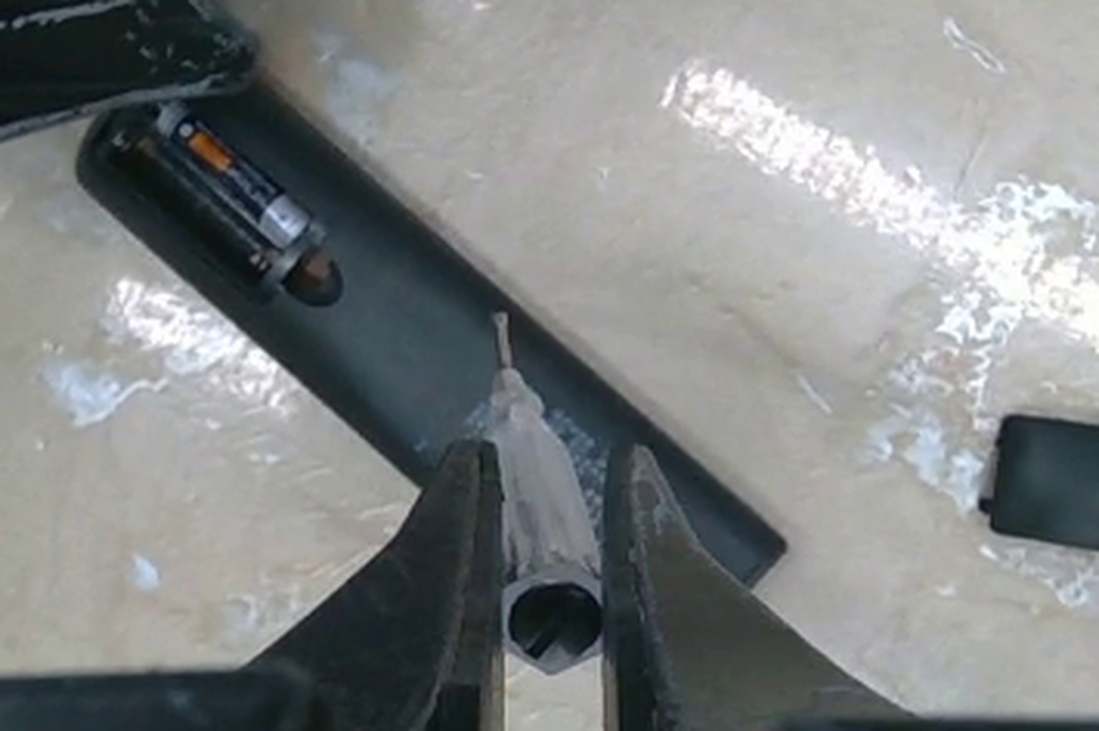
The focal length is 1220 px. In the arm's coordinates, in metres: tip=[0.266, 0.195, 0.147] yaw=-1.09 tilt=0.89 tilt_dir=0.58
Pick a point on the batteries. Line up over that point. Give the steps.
Batteries: at (243, 199)
Spot straight below the gripper: (557, 471)
Gap right in the picture: about -0.086 m
Gap up in the picture: about 0.047 m
Picture right, in the arm's axes = (cos(yaw), sin(yaw)) = (cos(-1.09), sin(-1.09)) = (0.462, -0.887)
Picture up, in the arm's axes = (-sin(yaw), cos(yaw)) = (0.887, 0.462)
Move = gap right * picture right + gap up * picture up = -0.086 * (0.462, -0.887) + 0.047 * (0.887, 0.462) = (0.002, 0.098) m
Target = tip + move = (0.266, 0.195) + (0.002, 0.098) = (0.268, 0.293) m
Length of the move = sqrt(0.002^2 + 0.098^2) = 0.098 m
Already lined up (within 0.02 m)? 0.098 >= 0.02, so no
